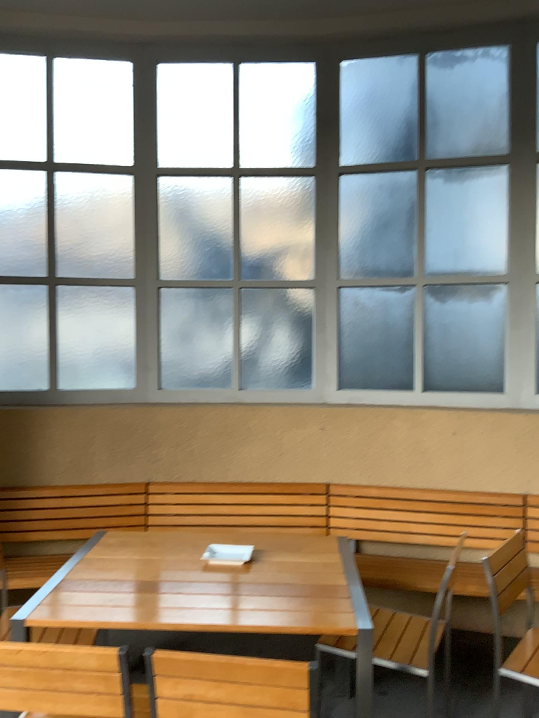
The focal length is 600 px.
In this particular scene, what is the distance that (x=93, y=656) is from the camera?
1.61 m

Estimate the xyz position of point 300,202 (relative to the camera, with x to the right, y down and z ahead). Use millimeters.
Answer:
(201, -938, 3771)

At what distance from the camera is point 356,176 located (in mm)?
3734

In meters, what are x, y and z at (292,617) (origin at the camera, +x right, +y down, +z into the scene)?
(0.08, 0.89, 2.01)

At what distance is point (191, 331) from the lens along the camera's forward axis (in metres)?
3.80

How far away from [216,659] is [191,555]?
1.03 meters

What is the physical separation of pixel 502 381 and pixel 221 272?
71.6 inches

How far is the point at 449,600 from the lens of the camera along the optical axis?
3410 millimetres

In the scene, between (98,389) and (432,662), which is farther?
(98,389)

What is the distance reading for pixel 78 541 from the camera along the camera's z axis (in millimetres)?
3471

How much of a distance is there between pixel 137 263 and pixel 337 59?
1759 millimetres

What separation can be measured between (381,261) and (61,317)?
202 cm

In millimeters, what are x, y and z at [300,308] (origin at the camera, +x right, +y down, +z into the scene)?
(202, -269, 3785)

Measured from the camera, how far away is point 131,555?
2555 mm

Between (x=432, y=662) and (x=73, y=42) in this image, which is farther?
(x=73, y=42)

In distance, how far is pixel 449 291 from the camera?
3639mm

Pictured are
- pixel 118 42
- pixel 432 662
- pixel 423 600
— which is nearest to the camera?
pixel 432 662

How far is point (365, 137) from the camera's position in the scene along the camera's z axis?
3719mm

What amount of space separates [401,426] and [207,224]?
5.65ft

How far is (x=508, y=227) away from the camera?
11.6 ft

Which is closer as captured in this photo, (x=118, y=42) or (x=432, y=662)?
(x=432, y=662)

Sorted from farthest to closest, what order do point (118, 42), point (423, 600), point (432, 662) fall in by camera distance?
1. point (118, 42)
2. point (423, 600)
3. point (432, 662)

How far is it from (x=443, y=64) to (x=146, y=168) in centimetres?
189
